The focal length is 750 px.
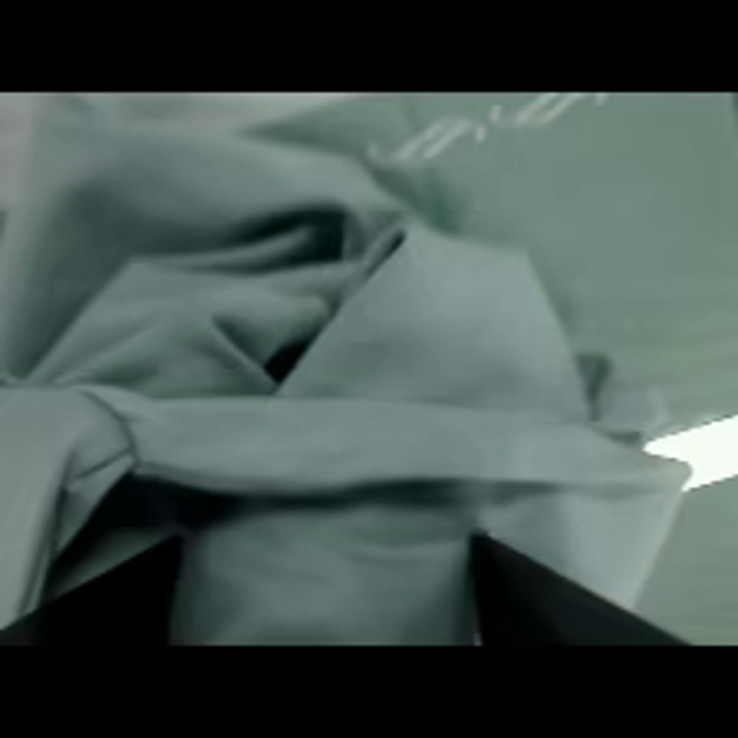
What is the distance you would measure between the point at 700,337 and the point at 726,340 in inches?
0.41

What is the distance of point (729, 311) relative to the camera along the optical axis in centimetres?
27.3

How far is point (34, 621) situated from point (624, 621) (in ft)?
0.361

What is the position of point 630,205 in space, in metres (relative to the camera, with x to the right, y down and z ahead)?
(0.105, -0.069, 0.255)

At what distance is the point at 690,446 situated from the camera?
0.947ft

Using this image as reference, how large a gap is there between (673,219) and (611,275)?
27mm

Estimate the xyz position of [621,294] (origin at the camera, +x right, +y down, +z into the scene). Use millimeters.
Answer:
(105, -40, 265)

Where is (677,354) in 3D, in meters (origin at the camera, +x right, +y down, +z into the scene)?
(0.130, -0.020, 0.276)

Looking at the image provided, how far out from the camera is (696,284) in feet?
0.878

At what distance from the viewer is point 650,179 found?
0.253 meters

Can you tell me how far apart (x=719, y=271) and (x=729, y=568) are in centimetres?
12.7

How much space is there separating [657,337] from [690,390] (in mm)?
26

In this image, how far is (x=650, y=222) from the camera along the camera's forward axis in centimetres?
25.8

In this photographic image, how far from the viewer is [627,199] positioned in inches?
10.01

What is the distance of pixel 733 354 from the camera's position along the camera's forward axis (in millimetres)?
279

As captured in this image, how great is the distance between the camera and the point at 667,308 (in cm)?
26.9

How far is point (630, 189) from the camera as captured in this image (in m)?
0.253
